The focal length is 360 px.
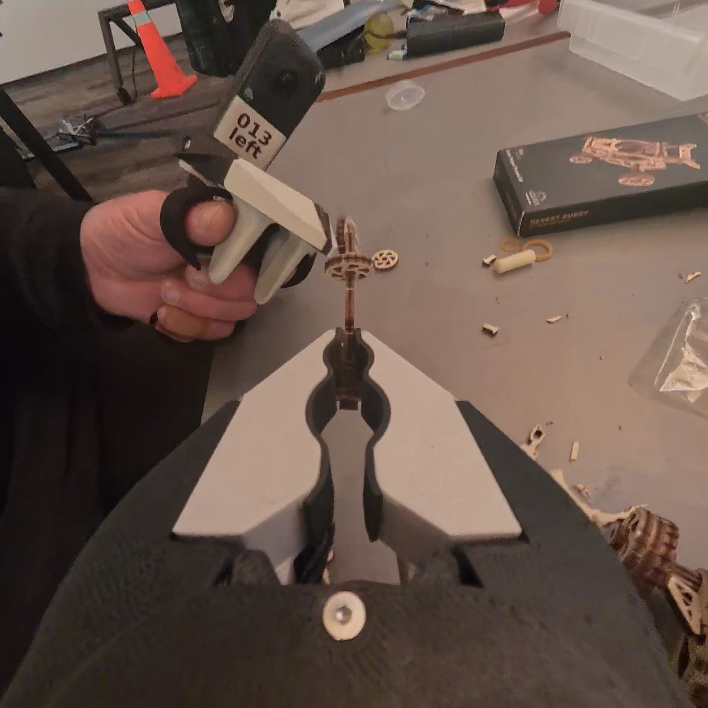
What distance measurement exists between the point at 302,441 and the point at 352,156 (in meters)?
0.406

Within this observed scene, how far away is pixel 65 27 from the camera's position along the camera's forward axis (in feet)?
12.350

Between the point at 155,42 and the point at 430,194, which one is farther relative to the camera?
the point at 155,42

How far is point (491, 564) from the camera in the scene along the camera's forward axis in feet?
0.192

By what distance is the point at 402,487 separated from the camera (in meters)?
0.071

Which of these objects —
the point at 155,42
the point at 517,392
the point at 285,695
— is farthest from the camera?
the point at 155,42

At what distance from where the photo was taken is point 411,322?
25.4cm

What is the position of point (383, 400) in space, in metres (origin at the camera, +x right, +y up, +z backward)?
(0.008, -0.013, -0.096)

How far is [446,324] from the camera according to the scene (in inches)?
9.70

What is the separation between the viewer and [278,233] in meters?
0.205

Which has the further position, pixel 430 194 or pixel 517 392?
pixel 430 194

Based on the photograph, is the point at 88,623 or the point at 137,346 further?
the point at 137,346

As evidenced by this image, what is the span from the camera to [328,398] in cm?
10.3

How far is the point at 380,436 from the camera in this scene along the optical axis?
86 millimetres

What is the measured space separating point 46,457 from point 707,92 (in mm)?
641

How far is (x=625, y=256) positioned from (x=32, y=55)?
598.4 centimetres

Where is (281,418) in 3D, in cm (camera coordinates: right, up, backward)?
(-1.8, -1.6, -8.8)

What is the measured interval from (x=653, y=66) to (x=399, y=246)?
12.45 inches

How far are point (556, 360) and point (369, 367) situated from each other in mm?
159

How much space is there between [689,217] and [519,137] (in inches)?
6.83

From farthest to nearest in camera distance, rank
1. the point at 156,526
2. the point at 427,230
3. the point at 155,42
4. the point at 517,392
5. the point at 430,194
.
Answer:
1. the point at 155,42
2. the point at 430,194
3. the point at 427,230
4. the point at 517,392
5. the point at 156,526

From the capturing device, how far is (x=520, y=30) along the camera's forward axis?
52.3cm

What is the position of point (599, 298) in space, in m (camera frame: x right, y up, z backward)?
(0.159, 0.035, -0.237)
